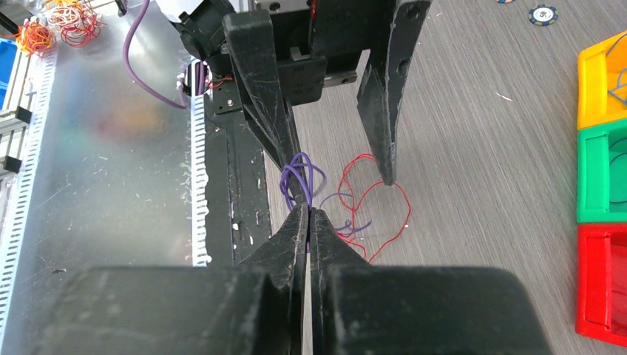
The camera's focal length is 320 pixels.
* **depth to the spot at column 180, row 209:** 517 mm
* **depth to the spot at column 580, row 197:** 371 mm
* **depth to the spot at column 287, row 120:** 191 mm
* **depth to the spot at column 526, row 241:** 396 mm
* **depth to the spot at column 318, row 112:** 525 mm
* **depth to the spot at column 234, row 262:** 468 mm
* **sensor-to-spot at column 57, row 38 distance:** 730 mm
* **the spot at column 180, row 209 → the spot at column 318, row 112 length:** 274 mm
